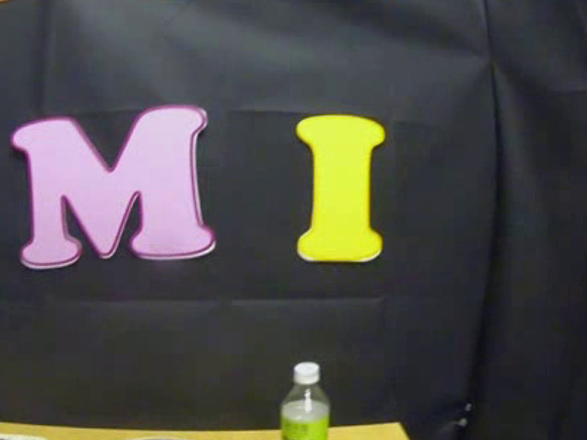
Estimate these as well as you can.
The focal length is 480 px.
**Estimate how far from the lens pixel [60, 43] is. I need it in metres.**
Looks like 0.733 metres.

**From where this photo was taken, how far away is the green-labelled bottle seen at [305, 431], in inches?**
The camera is 20.0 inches from the green-labelled bottle seen at [305, 431].

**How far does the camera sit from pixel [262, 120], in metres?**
About 0.806 metres from the camera.

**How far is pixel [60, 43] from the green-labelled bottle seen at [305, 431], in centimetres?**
Somewhere around 81.3 centimetres.

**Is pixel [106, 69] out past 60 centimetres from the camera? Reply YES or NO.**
YES

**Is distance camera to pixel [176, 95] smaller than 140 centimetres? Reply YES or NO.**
YES

